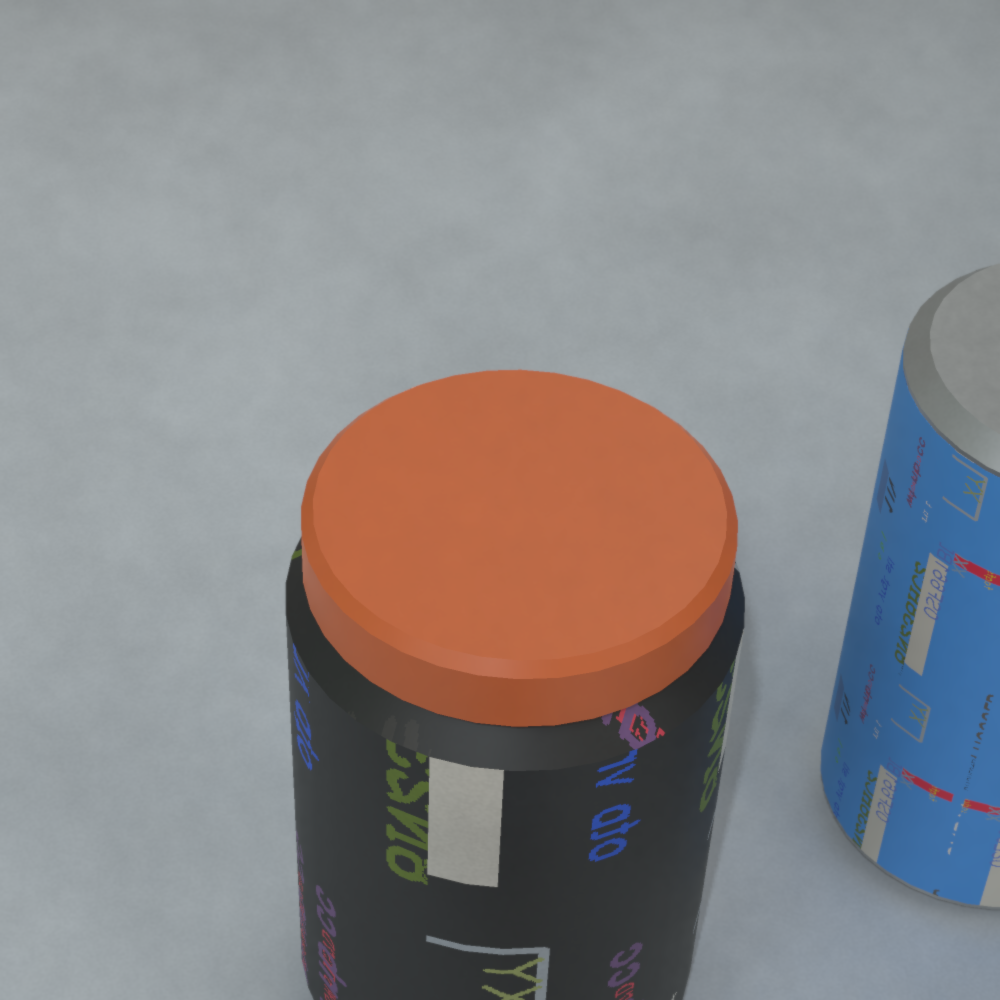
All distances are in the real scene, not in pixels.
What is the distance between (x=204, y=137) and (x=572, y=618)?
33.5cm

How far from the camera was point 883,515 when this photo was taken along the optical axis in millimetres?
426

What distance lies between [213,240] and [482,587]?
0.929 feet

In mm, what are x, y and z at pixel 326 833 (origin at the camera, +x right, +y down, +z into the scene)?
(-30, 57, 394)

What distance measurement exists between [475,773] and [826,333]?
0.270 metres

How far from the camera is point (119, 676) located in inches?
19.93

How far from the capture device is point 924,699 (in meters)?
0.433

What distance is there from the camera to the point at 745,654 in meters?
0.517

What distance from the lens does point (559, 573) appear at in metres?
0.360

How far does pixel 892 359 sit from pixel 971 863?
174 mm

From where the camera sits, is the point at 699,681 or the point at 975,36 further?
the point at 975,36

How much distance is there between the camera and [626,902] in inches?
15.38

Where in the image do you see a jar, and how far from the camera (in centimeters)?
[509,693], 34.9 centimeters

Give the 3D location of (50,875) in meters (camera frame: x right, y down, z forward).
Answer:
(-0.091, 0.076, 0.467)

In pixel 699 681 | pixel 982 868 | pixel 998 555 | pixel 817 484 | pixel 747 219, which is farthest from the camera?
pixel 747 219

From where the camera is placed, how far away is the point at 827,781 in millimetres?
480

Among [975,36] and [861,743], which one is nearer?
[861,743]

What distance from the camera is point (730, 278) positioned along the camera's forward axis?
0.613 m
